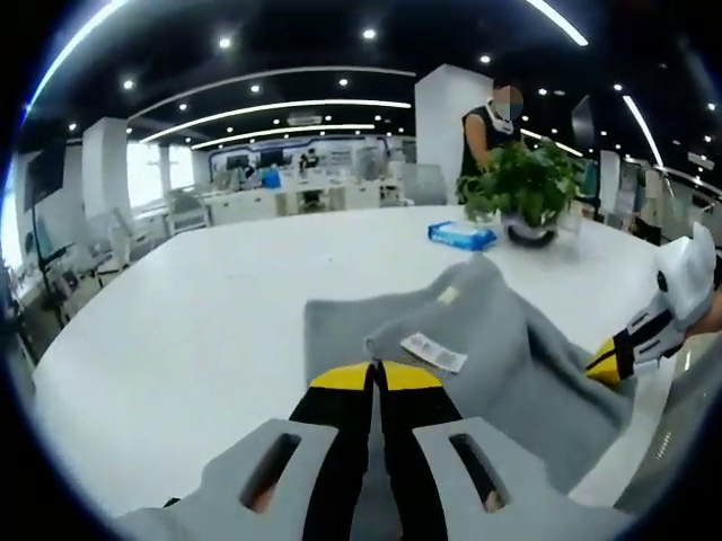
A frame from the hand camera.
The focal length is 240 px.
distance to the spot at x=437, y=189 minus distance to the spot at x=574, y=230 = 193.3 centimetres
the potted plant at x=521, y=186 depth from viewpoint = 50.1 centimetres
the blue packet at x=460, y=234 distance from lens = 57.0 centimetres
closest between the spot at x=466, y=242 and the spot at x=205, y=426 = the spot at x=205, y=426
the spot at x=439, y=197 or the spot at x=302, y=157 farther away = the spot at x=302, y=157
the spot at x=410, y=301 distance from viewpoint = 32.2 centimetres
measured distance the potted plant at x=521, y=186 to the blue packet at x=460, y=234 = 21.4 centimetres
